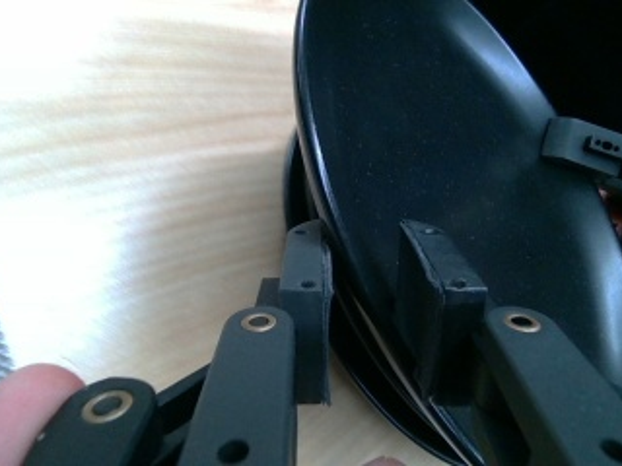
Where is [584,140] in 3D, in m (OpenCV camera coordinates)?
(0.147, -0.050, 0.220)

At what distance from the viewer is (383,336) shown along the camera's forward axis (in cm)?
9.5

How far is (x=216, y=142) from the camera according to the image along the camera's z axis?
7.90 inches

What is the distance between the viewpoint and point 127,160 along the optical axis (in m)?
0.171

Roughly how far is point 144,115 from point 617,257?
0.787ft

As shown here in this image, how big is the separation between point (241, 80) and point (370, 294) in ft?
0.563

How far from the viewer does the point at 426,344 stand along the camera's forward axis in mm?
83

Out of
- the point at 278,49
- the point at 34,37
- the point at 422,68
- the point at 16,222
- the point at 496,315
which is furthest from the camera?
the point at 278,49

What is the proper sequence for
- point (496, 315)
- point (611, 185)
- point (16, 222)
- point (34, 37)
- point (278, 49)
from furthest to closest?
point (278, 49) > point (611, 185) > point (34, 37) > point (16, 222) > point (496, 315)

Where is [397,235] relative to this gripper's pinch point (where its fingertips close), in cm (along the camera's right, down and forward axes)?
(1.9, -0.6, 4.6)

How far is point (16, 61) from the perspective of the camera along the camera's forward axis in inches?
6.43

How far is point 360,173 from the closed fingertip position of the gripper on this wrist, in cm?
5.6

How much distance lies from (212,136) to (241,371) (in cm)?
15.8

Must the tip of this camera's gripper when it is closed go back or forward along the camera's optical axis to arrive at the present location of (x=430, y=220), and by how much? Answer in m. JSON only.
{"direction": "forward", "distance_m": 0.063}

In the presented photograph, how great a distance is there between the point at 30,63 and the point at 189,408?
0.531 feet

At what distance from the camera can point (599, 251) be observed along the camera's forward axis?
21.2cm

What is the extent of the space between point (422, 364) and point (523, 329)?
2.4cm

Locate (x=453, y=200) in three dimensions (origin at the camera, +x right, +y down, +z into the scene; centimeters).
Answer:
(6.5, -1.4, 18.8)

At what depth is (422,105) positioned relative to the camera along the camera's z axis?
19.5 centimetres

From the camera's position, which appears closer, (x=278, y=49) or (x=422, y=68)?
(x=422, y=68)

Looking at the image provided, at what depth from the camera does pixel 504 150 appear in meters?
0.218

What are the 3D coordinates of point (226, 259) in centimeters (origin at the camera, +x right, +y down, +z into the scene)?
(-3.5, 1.1, 17.6)

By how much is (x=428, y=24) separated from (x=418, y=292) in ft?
0.561

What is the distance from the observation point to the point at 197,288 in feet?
0.535

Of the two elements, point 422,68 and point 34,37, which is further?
point 422,68

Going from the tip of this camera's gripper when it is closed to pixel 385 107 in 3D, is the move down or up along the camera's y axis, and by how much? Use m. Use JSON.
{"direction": "up", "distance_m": 0.061}
